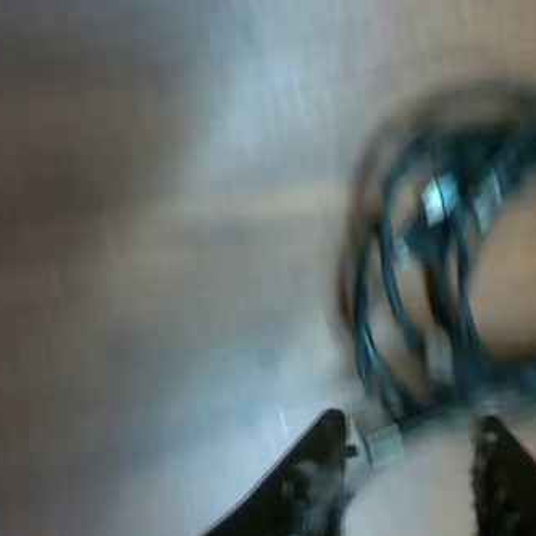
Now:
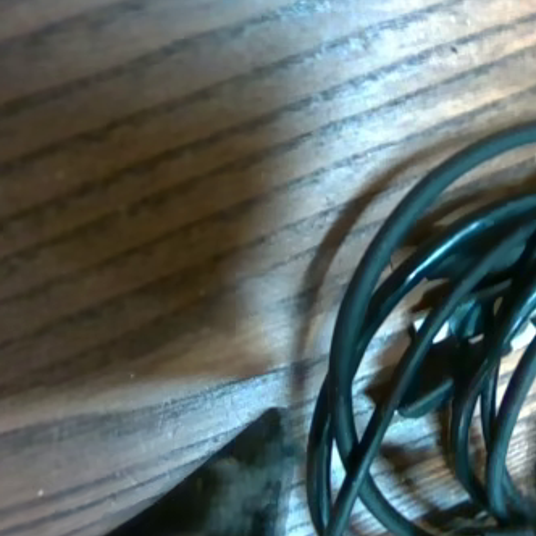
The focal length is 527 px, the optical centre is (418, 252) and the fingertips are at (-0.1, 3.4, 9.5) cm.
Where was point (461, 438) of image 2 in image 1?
[443, 279]
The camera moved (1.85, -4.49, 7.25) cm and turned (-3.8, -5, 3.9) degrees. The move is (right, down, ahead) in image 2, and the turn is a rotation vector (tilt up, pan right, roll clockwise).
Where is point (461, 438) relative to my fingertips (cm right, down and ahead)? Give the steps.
In image 1: (443, 279)
Lens distortion: small
Corrected for the turn = (443, 279) rotated by (3.8, 5, -3.9) degrees = (490, 241)
Parallax in y = 241 - 438 = -197 px
Pixels from centre = 241 - 252 = -11 px
Depth = (focal length · move down - pixels from centre · move ahead) / parallax = (527 · (-4.49) - (-11) · 7.25) / (-197) = (-2366.23 - (-79.75)) / (-197) = -2286.48 / (-197) = 11.6 cm
Right of the camera = (x - centre x) · depth / focal length = (461 - 418) · 11.6 / 527 = 0.9 cm
Down from the camera = (y - centre y) · depth / focal length = (438 - 252) · 11.6 / 527 = 4.1 cm
Offset = (right, down, depth) - fingertips = (0.9, 4.1, 11.6) - (-0.1, 3.4, 9.5) = (1.0, 0.7, 2.1) cm
Between the fingers? no
